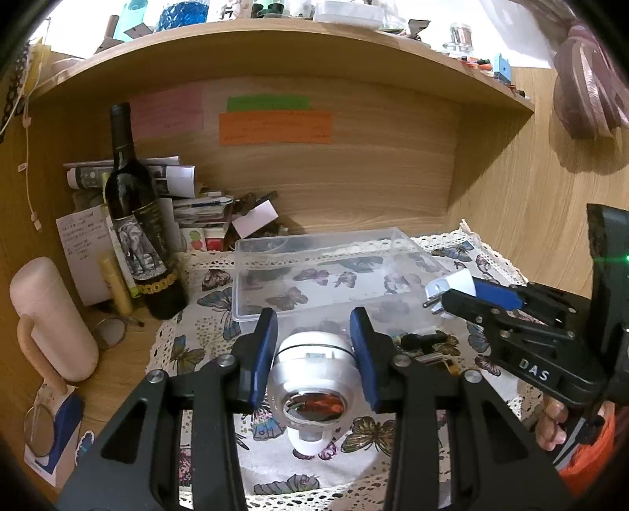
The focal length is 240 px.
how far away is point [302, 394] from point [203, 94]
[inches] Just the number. 17.5
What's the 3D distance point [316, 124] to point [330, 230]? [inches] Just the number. 8.6
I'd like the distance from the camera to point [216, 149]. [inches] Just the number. 14.7
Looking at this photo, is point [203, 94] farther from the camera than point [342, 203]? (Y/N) N
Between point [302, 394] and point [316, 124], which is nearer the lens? point [302, 394]
